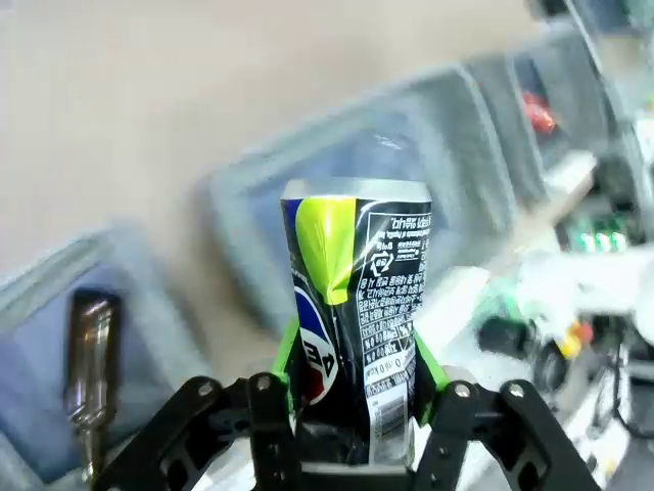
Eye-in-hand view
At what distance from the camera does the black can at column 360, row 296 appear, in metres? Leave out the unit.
0.107

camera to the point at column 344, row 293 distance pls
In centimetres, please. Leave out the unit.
10.6

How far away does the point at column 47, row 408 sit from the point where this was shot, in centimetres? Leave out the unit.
26.5

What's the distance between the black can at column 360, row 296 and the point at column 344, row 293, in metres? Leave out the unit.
0.005

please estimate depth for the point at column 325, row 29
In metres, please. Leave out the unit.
0.392

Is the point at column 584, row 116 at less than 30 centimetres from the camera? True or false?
false

